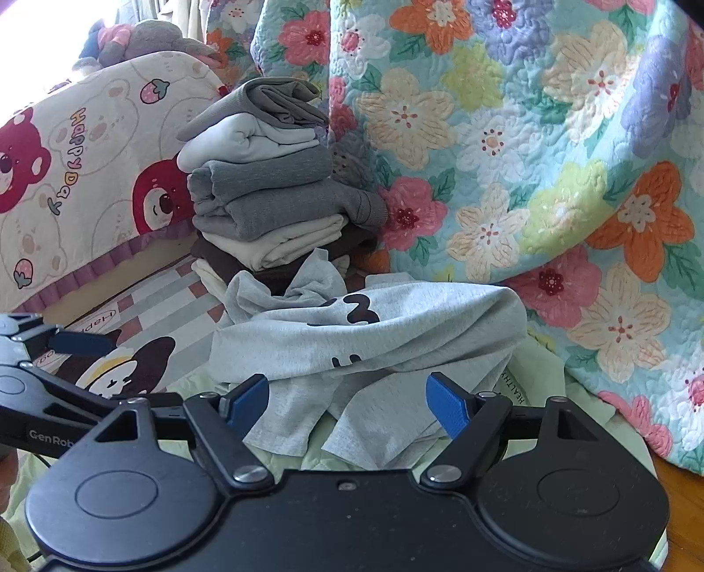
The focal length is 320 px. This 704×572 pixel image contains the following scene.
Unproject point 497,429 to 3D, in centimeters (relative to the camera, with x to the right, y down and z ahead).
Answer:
(3.8, 3.0, 7.3)

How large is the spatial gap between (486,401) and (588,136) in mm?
377

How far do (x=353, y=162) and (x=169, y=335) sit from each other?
45.7cm

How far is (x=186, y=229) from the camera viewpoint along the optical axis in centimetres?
73.3

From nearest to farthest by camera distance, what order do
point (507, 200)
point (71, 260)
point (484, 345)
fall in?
1. point (484, 345)
2. point (507, 200)
3. point (71, 260)

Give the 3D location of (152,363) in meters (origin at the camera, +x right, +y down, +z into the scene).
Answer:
(-0.332, 0.092, 0.484)

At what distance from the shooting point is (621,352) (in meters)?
0.27

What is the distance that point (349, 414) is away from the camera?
1.088 ft

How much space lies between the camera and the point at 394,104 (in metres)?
0.46

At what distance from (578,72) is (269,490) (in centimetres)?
47.8

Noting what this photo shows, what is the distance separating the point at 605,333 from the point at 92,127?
99.8cm

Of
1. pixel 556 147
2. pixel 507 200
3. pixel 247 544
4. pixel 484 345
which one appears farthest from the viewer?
pixel 507 200

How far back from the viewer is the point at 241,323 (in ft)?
1.46

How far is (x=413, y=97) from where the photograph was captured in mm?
437

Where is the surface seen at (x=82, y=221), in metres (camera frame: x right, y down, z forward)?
(-0.618, -0.204, 0.561)

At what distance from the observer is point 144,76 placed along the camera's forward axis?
512 mm

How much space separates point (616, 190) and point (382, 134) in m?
0.38

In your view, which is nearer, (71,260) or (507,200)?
(507,200)

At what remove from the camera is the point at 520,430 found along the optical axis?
0.08m

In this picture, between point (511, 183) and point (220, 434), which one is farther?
point (511, 183)

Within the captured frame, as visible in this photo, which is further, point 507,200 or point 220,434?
point 507,200

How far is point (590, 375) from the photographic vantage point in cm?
30.2

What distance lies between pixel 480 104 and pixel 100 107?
0.78 m
